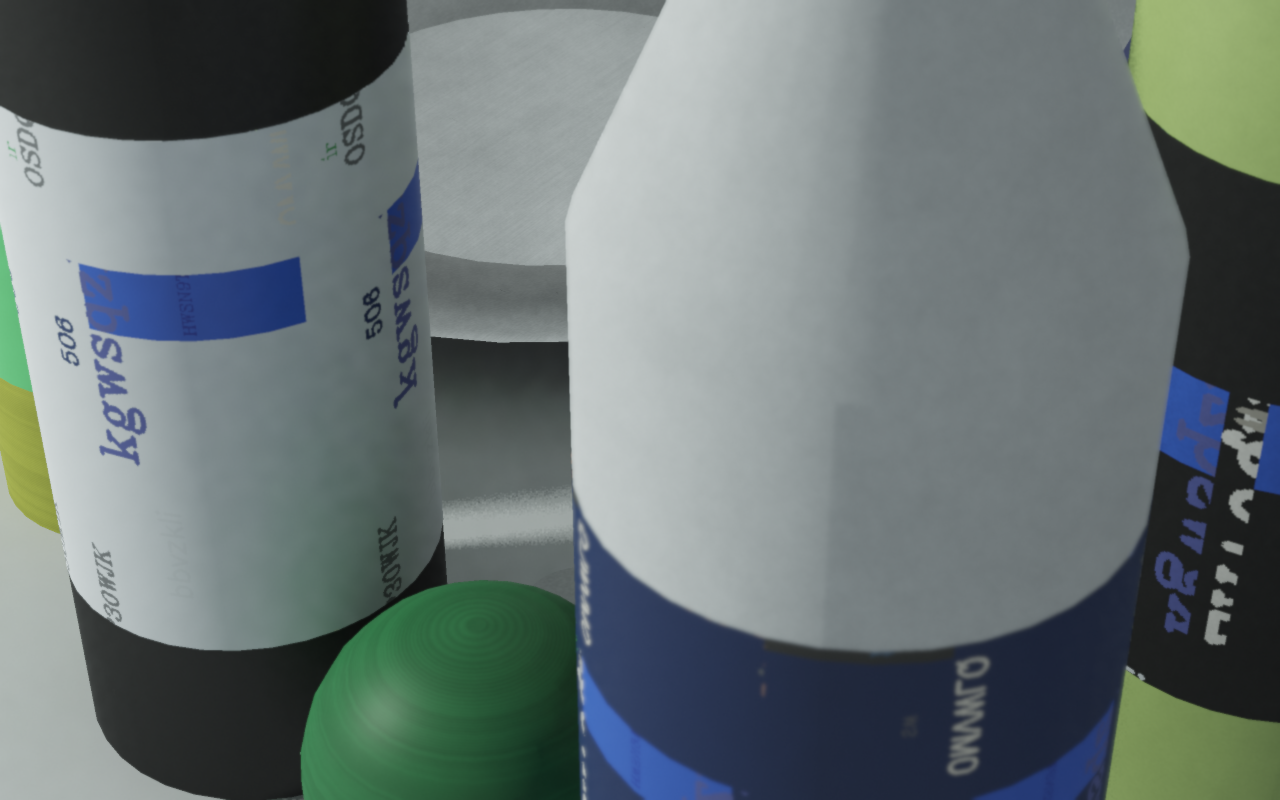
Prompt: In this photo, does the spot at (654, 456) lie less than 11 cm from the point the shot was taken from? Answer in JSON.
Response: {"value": false}

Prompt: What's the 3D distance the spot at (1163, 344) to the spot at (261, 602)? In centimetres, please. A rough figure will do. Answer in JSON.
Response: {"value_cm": 21}

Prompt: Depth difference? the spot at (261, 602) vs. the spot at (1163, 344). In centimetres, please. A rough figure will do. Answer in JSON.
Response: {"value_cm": 16}

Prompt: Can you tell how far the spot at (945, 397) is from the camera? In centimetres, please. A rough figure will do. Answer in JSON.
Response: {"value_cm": 25}

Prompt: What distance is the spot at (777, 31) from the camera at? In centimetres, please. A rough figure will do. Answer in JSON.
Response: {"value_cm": 25}

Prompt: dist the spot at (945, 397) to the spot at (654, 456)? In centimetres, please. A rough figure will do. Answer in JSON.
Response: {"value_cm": 4}

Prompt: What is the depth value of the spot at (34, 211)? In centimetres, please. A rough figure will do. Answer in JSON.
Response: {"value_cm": 39}

